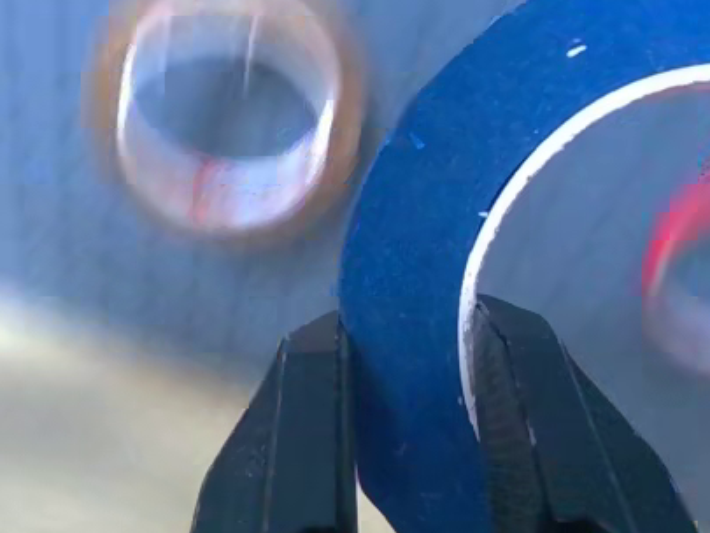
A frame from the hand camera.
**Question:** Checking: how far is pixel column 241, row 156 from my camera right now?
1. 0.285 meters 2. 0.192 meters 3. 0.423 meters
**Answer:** 1. 0.285 meters

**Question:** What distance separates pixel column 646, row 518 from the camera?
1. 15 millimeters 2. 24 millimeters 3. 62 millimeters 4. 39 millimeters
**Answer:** 3. 62 millimeters

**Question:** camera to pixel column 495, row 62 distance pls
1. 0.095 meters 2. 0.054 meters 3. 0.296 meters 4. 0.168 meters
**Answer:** 1. 0.095 meters

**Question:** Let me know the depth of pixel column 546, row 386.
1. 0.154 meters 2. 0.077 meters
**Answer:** 2. 0.077 meters

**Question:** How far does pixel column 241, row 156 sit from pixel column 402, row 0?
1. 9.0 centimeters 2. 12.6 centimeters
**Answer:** 1. 9.0 centimeters

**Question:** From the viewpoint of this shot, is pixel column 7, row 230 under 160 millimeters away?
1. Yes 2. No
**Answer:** 2. No

